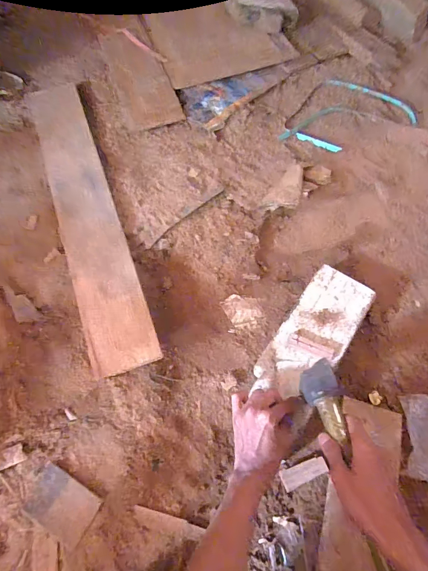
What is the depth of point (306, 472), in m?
0.555
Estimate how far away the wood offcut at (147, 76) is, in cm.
92.0
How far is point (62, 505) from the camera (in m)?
0.515
